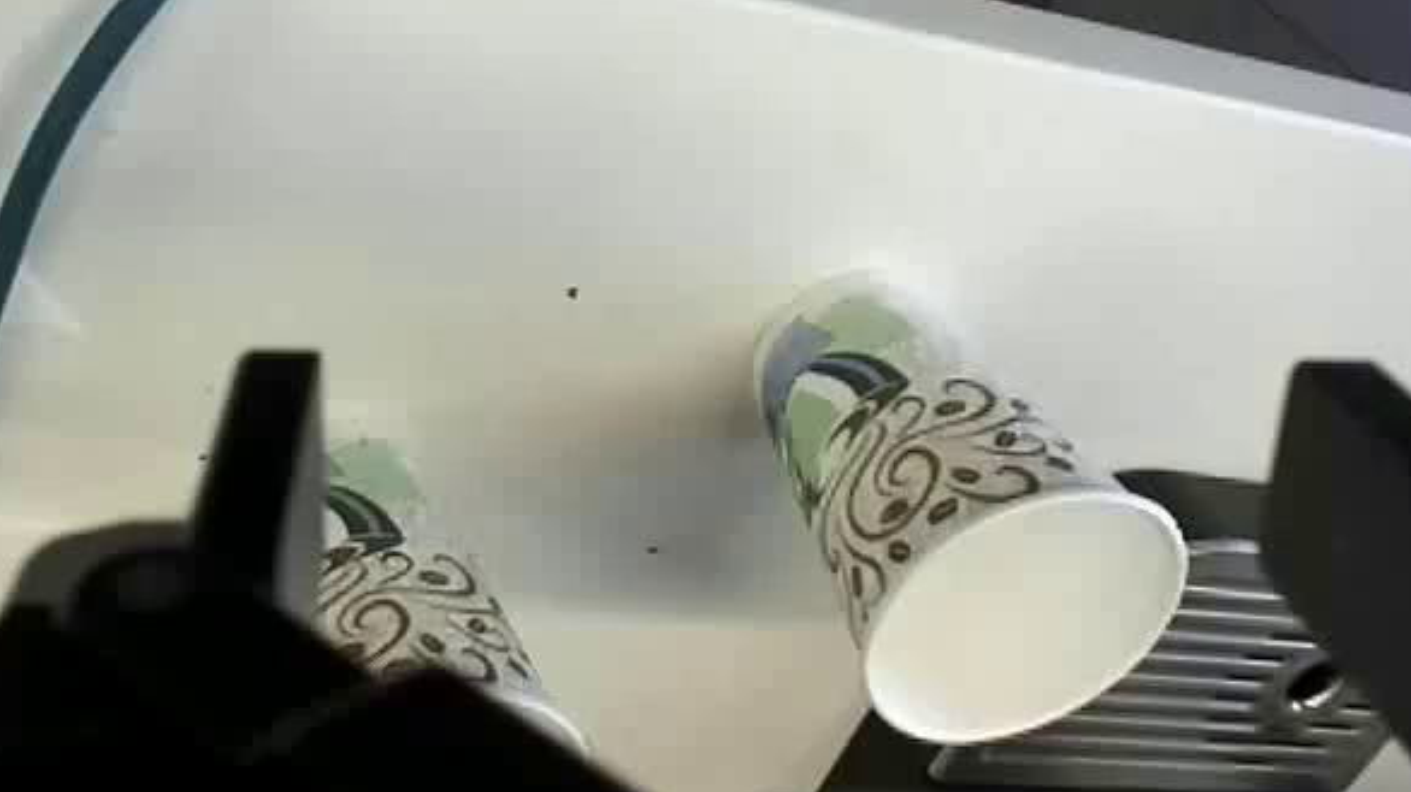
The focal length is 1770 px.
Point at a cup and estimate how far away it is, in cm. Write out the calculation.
Pixel: (1007, 566)
Endpoints: (756, 386), (1108, 685)
Size in the image = sqrt((1108 - 756)**2 + (685 - 386)**2) = 462 px
Actual size ~ 12.5 cm
Depth = focal length * actual size / size in the image = 1770 * 12.5 / 462 = 47.9 cm
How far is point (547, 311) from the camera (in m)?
0.494
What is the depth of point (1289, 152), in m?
0.534
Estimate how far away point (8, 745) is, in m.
0.110
